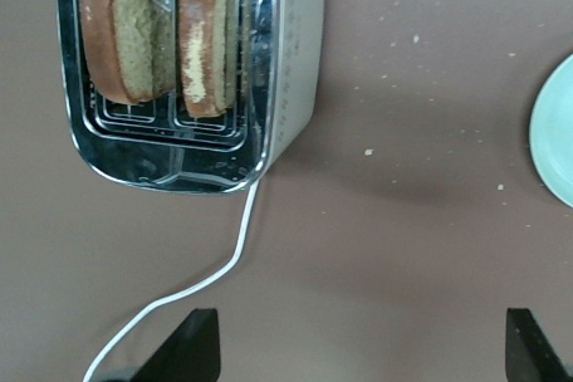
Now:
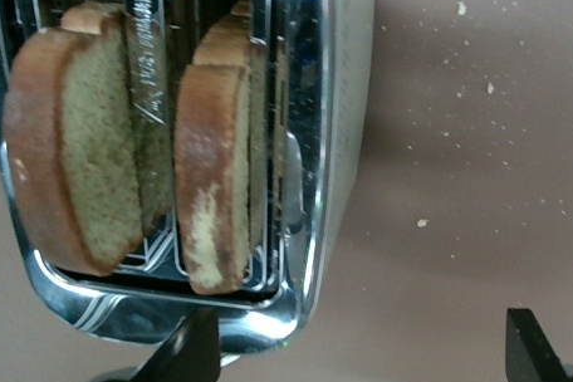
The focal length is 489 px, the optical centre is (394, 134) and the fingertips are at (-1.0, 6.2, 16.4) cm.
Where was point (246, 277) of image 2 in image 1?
[222, 126]
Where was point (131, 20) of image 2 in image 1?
out of view
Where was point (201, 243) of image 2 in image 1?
[193, 61]
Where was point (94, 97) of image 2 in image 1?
out of view
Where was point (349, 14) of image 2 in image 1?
out of view
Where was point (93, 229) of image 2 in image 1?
[125, 66]
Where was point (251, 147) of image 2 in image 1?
[227, 25]
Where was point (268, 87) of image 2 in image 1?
out of view
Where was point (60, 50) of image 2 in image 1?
out of view
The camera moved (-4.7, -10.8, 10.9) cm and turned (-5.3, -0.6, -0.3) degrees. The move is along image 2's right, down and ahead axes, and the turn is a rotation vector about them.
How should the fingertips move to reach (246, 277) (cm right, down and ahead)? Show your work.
Match in image 1: (222, 126)
Lens distortion: small
Without the rotation = (222, 126) rotated by (5.3, 0.6, 0.3) degrees = (227, 80)
Disparity in y = 80 - 277 = -197 px
Pixels from centre = 80 - 134 = -54 px
Depth = (focal length * move down - pixels from centre * move ahead) / disparity = (489 * (-10.8) - (-54) * 10.9) / (-197) = (-5281.2 - (-588.6)) / (-197) = -4692.6 / (-197) = 23.8 cm
Right of the camera = (x - centre x) * depth / focal length = (246 - 394) * 23.8 / 489 = -7.2 cm
Down from the camera = (y - centre y) * depth / focal length = (277 - 134) * 23.8 / 489 = 7.0 cm
Offset = (right, down, depth) - fingertips = (-7.2, 7.0, 23.8) - (-1.0, 6.2, 16.4) = (-6.2, 0.8, 7.4) cm
Would closing now pinch that exact spot? no
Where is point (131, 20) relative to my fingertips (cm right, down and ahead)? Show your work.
Match in image 1: out of view, so can't triangulate
Depth by eye ~ 19.4 cm
Right of the camera ~ -10.6 cm
Down from the camera ~ -4.6 cm
Offset = (right, down, depth) - fingertips = (-10.6, -4.6, 19.4) - (-1.0, 6.2, 16.4) = (-9.6, -10.8, 3.0) cm
Would closing now pinch that exact spot? no
